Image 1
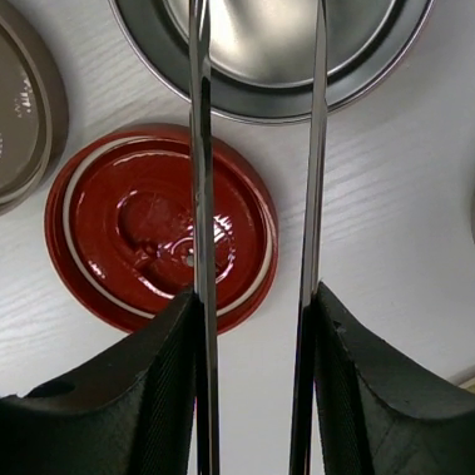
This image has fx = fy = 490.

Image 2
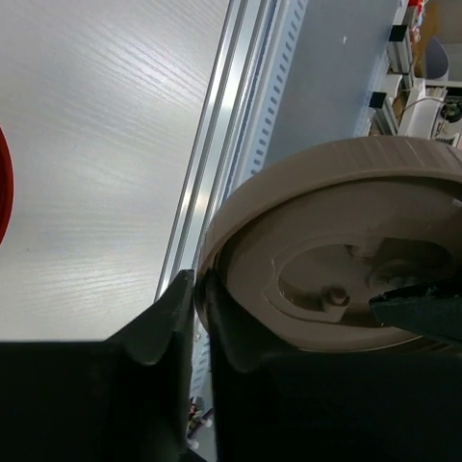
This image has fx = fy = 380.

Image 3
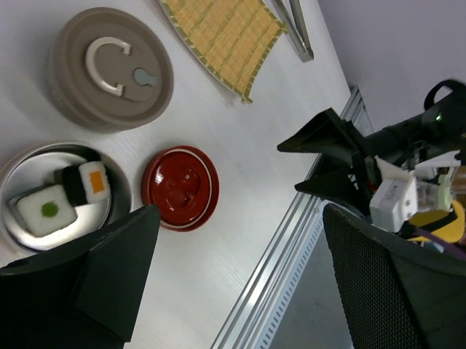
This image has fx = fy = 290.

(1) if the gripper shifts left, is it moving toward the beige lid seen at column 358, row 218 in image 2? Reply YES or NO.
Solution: NO
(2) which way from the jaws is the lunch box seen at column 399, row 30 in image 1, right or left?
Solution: right
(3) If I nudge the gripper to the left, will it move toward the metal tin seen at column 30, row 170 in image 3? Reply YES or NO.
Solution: YES
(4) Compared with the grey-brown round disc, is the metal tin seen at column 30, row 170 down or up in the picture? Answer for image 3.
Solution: down
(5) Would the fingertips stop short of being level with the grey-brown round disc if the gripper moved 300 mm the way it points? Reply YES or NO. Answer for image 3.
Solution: NO
